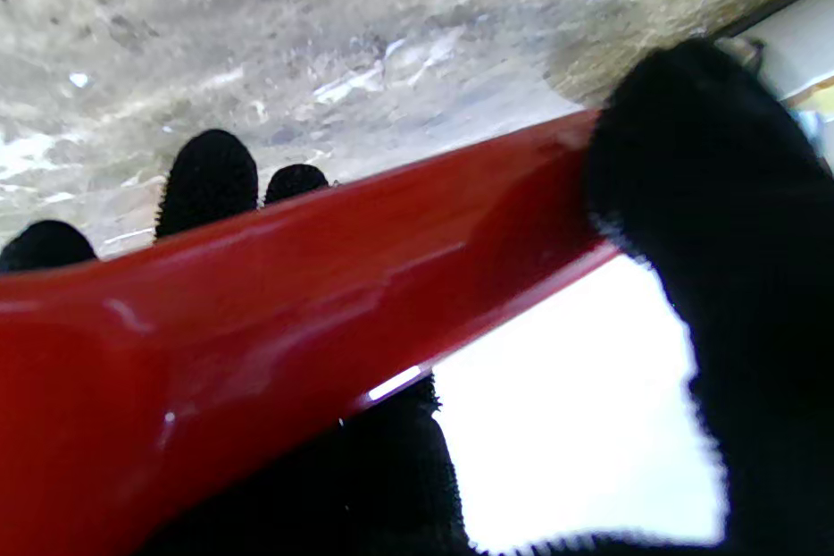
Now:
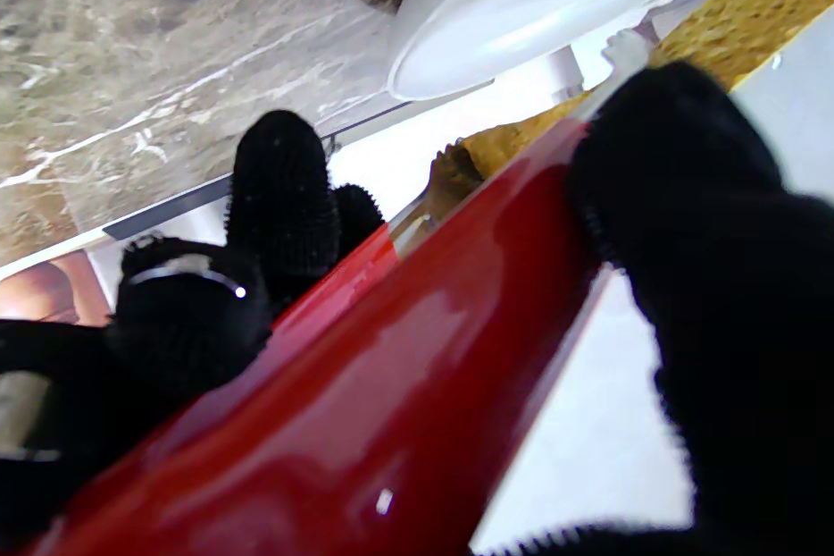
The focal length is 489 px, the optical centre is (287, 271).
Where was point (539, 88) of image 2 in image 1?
hidden
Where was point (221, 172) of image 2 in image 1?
hidden
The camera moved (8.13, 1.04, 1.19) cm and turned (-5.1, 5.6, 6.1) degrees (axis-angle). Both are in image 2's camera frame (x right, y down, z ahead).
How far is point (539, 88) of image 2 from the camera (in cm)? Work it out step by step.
Match in image 1: hidden, so can't triangulate
Depth by eye ≈ 63.7 cm
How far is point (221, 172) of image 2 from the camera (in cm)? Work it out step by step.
Match in image 1: hidden, so can't triangulate
Depth by eye ≈ 45.1 cm
